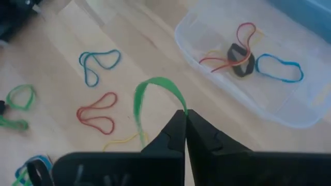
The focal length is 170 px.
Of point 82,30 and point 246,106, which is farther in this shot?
point 82,30

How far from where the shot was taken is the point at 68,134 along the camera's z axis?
30.9cm

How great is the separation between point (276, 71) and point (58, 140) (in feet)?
1.310

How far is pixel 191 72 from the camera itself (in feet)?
0.956

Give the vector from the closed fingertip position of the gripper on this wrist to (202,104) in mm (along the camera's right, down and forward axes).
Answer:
(54, 2, 171)

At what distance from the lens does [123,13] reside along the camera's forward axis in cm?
33.2

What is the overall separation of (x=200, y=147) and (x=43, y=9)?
0.454 m

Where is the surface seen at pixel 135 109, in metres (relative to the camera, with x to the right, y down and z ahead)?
(-0.050, 0.030, 0.297)

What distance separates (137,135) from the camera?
0.289 meters

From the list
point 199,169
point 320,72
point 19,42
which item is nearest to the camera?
point 199,169

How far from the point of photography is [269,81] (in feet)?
0.879

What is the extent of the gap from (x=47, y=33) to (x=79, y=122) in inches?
8.13

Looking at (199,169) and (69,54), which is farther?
(69,54)

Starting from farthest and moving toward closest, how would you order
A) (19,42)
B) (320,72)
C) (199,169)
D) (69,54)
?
(19,42) > (69,54) > (320,72) > (199,169)

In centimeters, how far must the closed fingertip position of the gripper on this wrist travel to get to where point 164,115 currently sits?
17.9

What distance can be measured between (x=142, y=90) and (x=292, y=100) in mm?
240

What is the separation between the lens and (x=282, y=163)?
0.035 meters

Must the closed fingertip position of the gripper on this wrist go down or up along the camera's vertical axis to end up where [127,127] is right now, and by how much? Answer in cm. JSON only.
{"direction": "down", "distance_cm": 4.2}

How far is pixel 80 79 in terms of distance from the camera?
323mm

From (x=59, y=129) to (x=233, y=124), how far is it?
0.310m

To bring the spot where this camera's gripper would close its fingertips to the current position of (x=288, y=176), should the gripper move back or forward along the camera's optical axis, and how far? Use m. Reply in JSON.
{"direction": "back", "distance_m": 0.074}

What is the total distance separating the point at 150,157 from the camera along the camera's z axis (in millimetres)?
35

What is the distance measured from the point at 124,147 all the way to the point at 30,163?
16.5cm

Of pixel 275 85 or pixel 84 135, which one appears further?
pixel 84 135

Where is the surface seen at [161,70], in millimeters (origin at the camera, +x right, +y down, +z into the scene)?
(-5, -39, 301)

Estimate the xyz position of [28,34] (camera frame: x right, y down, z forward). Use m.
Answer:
(-0.294, -0.125, 0.361)

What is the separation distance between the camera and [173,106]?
0.287 metres
